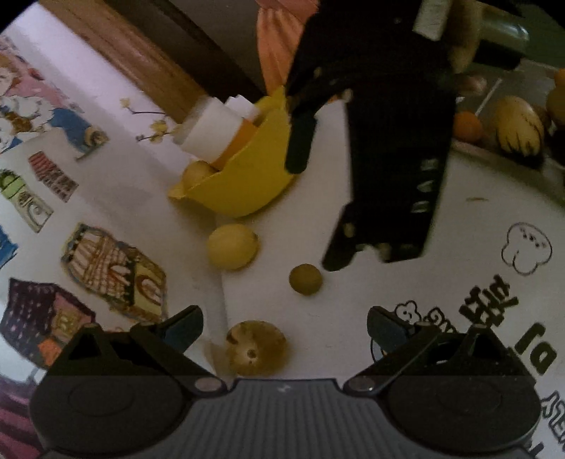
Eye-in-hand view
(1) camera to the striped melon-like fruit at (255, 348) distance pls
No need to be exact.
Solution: Somewhere near 185 millimeters.
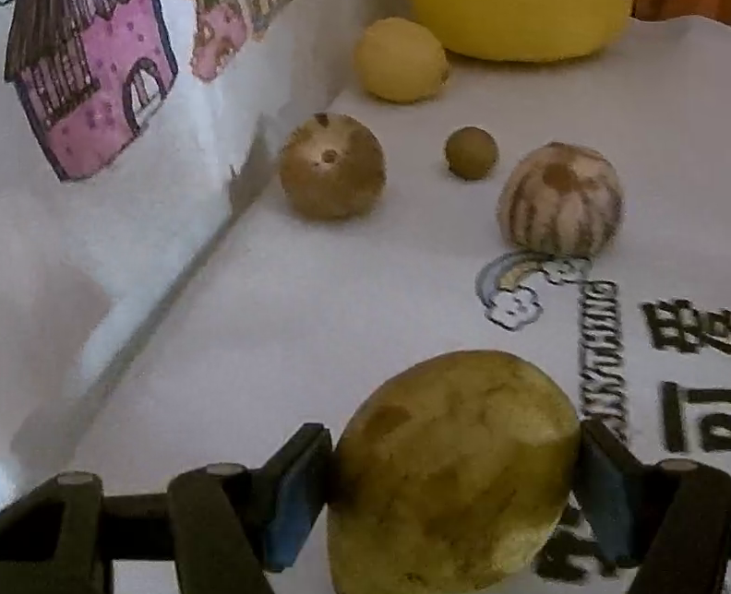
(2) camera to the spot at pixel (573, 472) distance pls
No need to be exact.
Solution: Somewhere near 135 millimeters.
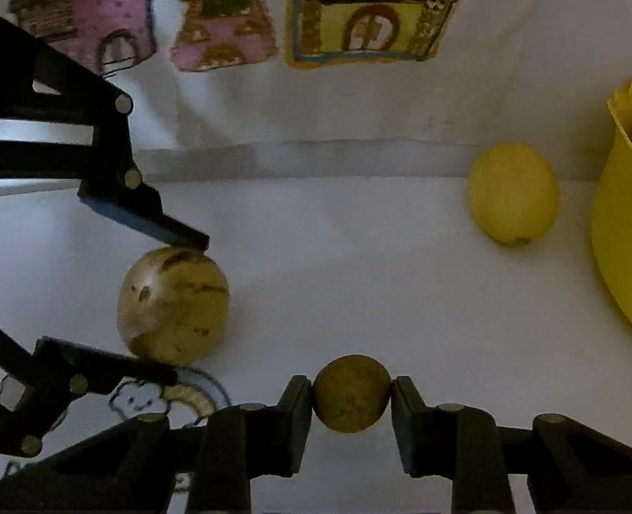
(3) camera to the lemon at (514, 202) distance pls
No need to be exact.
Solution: Somewhere near 241 millimeters.
